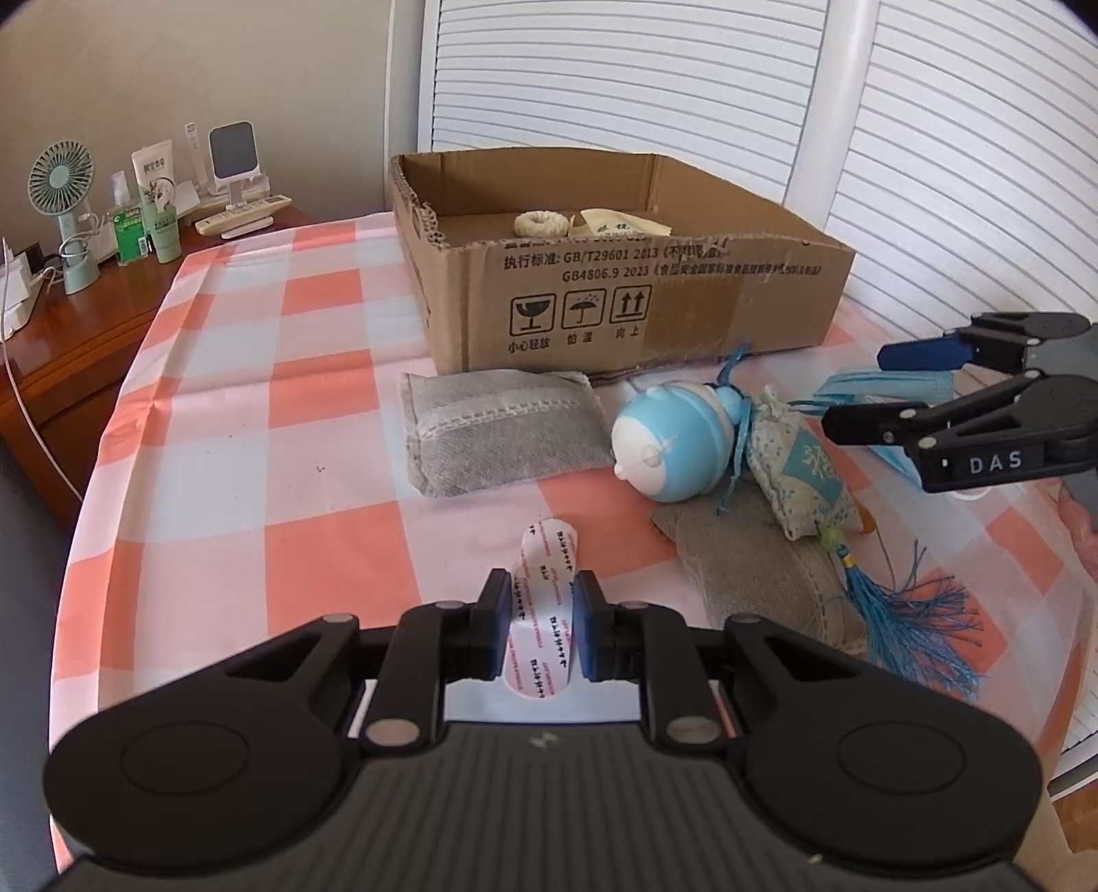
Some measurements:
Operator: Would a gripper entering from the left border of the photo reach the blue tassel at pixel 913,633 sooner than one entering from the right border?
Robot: No
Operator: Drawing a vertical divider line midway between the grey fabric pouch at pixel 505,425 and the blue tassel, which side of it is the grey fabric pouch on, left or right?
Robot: Left
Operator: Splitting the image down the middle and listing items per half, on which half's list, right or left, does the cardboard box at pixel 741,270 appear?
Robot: Right
